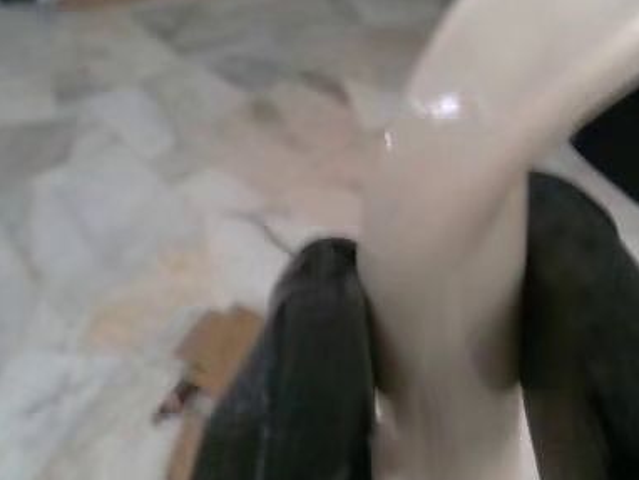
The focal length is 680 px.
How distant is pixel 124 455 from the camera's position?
0.877m

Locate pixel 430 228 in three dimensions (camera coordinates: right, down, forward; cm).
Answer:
(1.2, -0.1, 7.1)

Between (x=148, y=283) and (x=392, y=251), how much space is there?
3.515ft

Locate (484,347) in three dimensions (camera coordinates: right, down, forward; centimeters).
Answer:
(1.9, 1.3, 7.8)

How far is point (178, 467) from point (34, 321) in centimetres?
38.9

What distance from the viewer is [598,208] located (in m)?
0.094

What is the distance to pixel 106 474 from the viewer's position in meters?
0.863

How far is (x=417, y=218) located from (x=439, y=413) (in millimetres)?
28

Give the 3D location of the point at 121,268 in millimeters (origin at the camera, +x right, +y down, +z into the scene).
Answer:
(-323, 49, 1142)

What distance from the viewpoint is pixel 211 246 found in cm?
116.1

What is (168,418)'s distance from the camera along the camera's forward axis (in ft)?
2.985

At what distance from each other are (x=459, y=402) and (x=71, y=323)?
3.471ft

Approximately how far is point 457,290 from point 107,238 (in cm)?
119.4

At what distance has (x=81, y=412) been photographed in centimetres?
93.5

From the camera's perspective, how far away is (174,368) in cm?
97.2

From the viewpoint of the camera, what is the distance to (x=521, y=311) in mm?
76

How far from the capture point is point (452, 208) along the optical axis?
6.8cm
